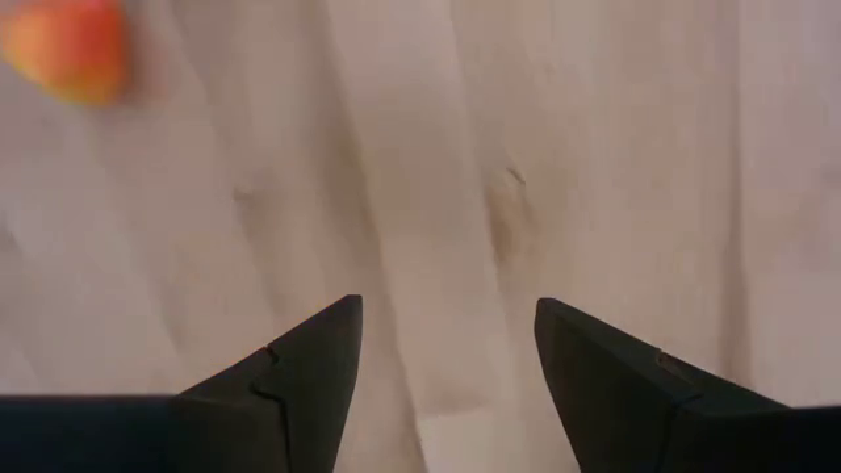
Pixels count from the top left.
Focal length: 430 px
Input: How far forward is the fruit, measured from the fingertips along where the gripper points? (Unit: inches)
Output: Roughly 1.7 in ahead of the tips.
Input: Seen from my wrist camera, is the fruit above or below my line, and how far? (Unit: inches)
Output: Target offset 2.7 in up.
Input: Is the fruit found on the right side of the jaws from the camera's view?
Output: no
